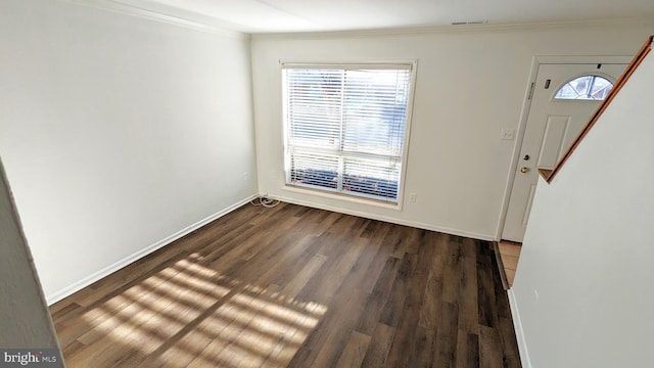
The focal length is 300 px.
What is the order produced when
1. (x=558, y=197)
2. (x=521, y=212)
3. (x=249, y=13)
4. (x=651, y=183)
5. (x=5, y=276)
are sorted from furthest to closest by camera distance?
1. (x=521, y=212)
2. (x=249, y=13)
3. (x=558, y=197)
4. (x=651, y=183)
5. (x=5, y=276)

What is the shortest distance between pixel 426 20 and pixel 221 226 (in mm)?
3140

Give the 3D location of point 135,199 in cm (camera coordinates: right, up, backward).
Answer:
(-181, -15, -284)

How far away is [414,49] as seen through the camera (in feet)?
10.6

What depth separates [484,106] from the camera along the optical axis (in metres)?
3.14

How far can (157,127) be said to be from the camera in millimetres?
2938

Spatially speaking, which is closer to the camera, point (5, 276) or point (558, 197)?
point (5, 276)

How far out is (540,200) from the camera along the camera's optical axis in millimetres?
2170

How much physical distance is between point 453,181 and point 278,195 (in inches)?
96.6

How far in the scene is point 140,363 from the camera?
6.10 feet

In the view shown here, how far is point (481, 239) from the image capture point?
3.51 m

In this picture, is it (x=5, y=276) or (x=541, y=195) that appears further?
(x=541, y=195)

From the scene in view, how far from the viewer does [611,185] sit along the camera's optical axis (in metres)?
1.27

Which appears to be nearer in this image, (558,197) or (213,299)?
(558,197)

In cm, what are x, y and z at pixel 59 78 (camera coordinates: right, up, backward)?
(-191, 75, -214)

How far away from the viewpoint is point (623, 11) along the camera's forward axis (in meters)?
2.31

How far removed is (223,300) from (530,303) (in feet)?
7.37

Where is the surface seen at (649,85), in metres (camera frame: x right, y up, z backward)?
(1.26, 0.39, -1.18)

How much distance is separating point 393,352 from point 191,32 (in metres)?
3.43

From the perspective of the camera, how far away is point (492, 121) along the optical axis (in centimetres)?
316

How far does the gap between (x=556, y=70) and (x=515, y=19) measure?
25.7 inches

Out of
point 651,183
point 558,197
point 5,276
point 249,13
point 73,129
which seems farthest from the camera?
point 249,13

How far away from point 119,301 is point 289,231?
5.76 feet
